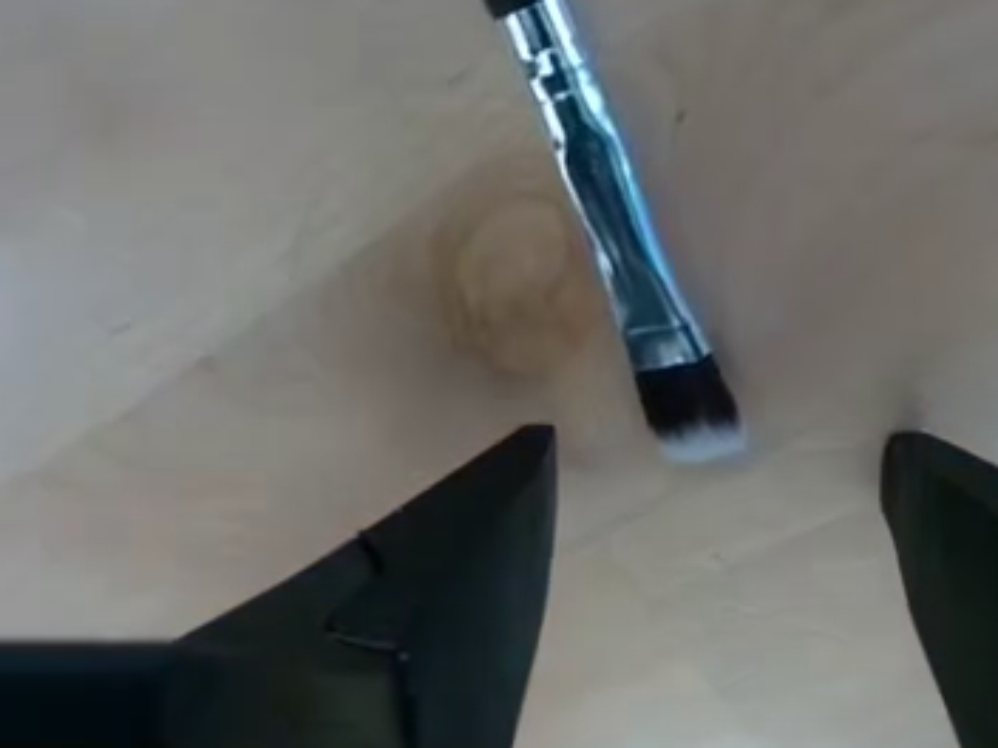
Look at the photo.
Centering the tool tip on the silver ferrule located at [664, 338] calls for a sideways translation of 0.3 in left.
Measured at the fingertips, my distance to the brush located at [690, 406] is 0.4 in.
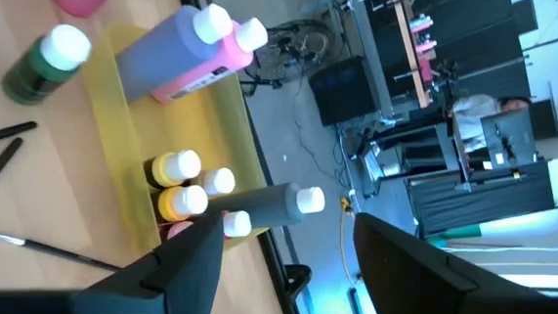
Centering the tool tip on the yellow tray located at [148, 128] calls for a sideways translation of 5.9 in left.
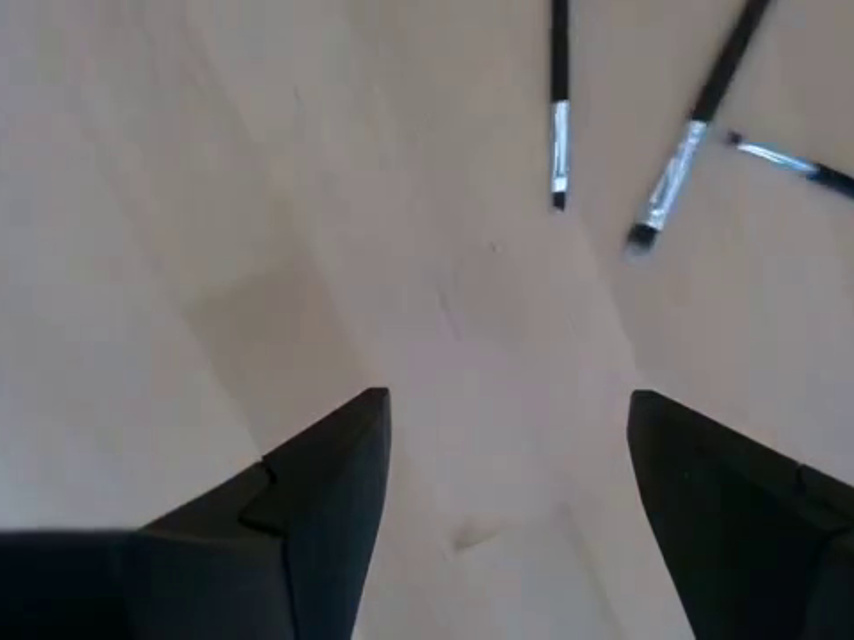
Centering the tool tip on the silver ferrule located at [668, 189] calls for a sideways translation of 2.6 in right.
